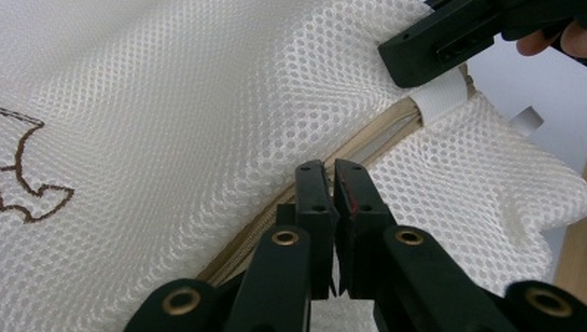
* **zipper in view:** Yes.
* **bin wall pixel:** No bin wall visible.
